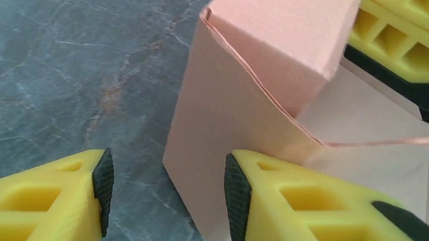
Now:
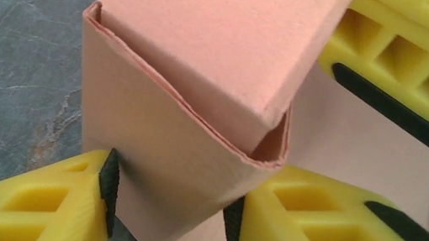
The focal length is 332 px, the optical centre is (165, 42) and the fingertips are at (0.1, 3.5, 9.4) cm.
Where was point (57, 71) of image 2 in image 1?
[119, 36]
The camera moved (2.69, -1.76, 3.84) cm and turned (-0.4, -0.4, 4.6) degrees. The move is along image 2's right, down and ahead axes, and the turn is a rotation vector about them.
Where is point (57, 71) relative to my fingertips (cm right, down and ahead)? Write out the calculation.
Match in image 1: (119, 36)
Lens distortion: small
Corrected for the turn = (119, 36) rotated by (0.4, 0.4, -4.6) degrees = (121, 37)
Parallax in x = 121 - 57 = 64 px
Pixels from centre = 121 - 165 = -44 px
Depth = (focal length * move right - pixels from centre * move ahead) / parallax = (332 * 2.69 - (-44) * 3.84) / 64 = (893.08 - (-168.96)) / 64 = 1062.04 / 64 = 16.6 cm
Right of the camera = (x - centre x) * depth / focal length = (57 - 165) * 16.6 / 332 = -5.4 cm
Down from the camera = (y - centre y) * depth / focal length = (71 - 42) * 16.6 / 332 = 1.5 cm
Offset = (right, down, depth) - fingertips = (-5.4, 1.5, 16.6) - (0.1, 3.5, 9.4) = (-5.5, -2.0, 7.2) cm
Is that point where the fingertips would close? no
